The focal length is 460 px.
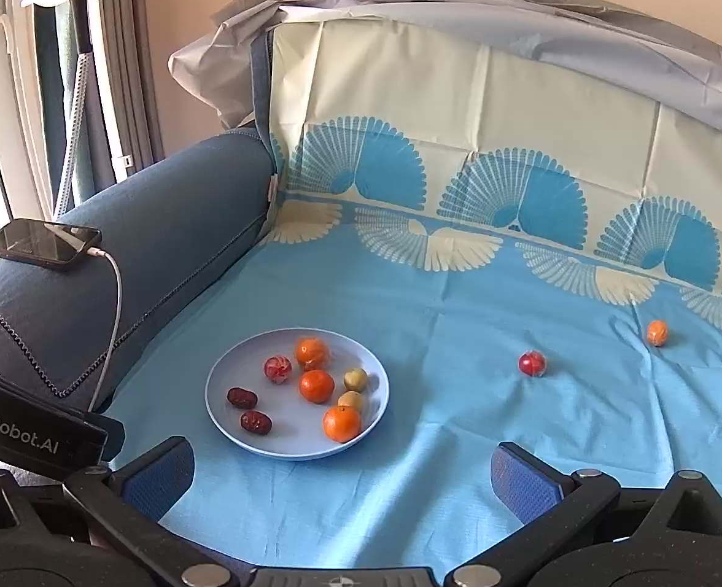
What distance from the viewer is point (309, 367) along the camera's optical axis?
0.527 meters

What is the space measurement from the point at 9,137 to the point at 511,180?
4.088ft

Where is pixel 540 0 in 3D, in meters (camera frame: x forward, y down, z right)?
(0.718, -0.580, 0.352)

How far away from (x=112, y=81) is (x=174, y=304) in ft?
2.067

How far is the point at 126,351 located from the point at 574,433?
0.541m

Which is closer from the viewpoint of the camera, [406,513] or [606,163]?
[406,513]

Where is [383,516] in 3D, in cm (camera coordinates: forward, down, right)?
(37.4, 19.6, 2.1)

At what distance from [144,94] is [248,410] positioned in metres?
1.021

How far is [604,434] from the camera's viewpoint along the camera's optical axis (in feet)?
1.504

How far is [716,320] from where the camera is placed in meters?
0.638

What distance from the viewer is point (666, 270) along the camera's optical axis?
2.440ft

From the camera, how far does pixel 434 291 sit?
695 mm

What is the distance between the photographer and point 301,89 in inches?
32.31

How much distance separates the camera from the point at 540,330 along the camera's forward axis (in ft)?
2.029

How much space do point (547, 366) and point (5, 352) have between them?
63.0 centimetres

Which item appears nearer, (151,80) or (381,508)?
(381,508)

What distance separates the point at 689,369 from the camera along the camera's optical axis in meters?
0.541

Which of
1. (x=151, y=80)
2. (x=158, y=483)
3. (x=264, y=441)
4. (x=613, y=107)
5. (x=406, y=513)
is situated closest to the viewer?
(x=158, y=483)

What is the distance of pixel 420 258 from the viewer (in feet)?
2.535

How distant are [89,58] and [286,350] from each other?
769 mm

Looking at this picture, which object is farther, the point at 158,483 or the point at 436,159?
the point at 436,159

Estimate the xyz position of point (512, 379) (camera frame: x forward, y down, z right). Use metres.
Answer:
(0.539, 0.104, 0.187)

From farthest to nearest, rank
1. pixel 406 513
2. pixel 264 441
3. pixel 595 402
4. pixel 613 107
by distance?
pixel 613 107, pixel 595 402, pixel 264 441, pixel 406 513
